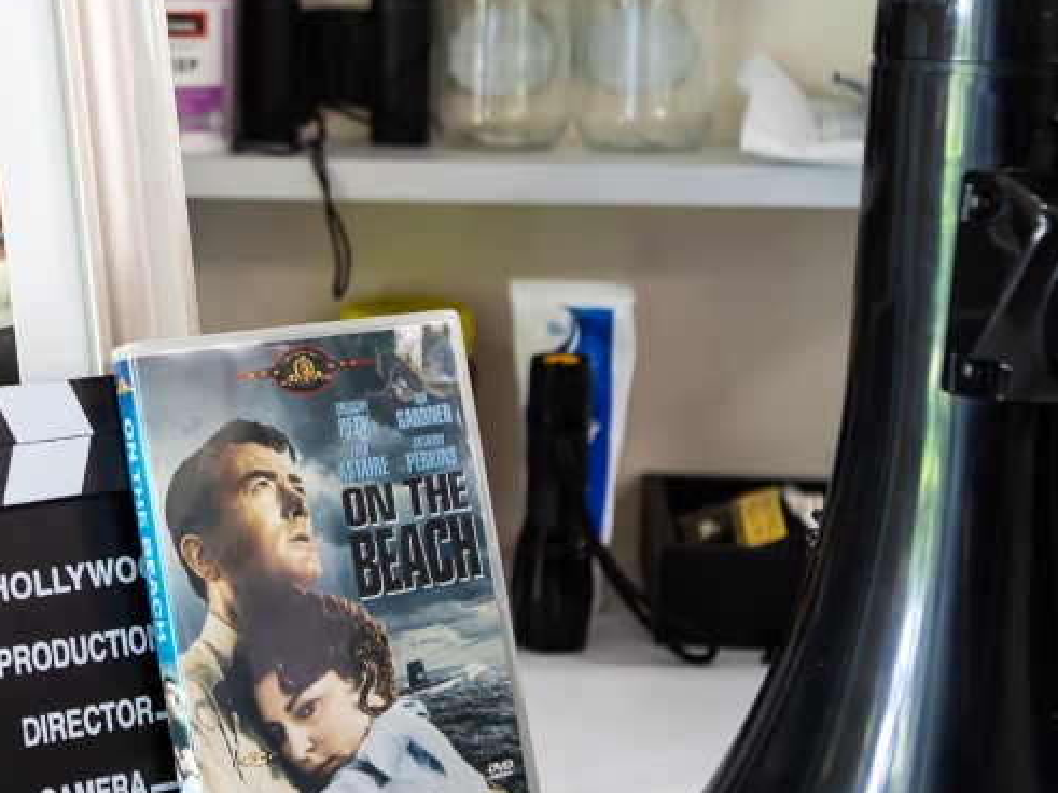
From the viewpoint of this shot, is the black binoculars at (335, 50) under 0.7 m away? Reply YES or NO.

NO

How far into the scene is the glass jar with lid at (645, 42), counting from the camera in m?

1.250 m

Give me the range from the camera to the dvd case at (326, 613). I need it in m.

0.946 m

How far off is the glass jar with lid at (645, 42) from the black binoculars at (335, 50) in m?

0.145 m

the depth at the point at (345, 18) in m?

1.273 m

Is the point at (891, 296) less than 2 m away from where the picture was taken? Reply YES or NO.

YES

